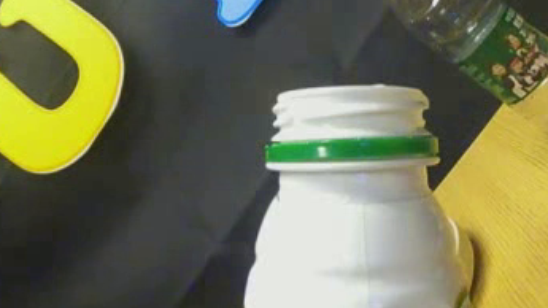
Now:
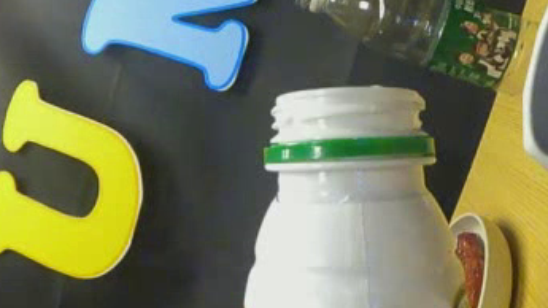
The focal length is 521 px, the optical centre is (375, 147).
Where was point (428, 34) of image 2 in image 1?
[468, 34]
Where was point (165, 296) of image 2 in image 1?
[106, 212]
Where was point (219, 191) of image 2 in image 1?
[195, 119]
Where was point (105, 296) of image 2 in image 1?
[44, 194]
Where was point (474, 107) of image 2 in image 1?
[470, 112]
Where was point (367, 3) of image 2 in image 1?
out of view
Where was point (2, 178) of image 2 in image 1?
out of view
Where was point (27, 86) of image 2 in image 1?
out of view
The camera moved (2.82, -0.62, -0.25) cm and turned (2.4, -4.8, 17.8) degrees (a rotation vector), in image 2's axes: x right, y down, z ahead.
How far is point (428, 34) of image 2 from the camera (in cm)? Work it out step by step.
Match in image 1: (468, 34)
Lens distortion: too large to triangulate
Depth by eye ≈ 33.5 cm
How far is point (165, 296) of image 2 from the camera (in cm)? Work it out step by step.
Match in image 1: (106, 212)
Lens distortion: too large to triangulate
Depth by eye ≈ 73.6 cm
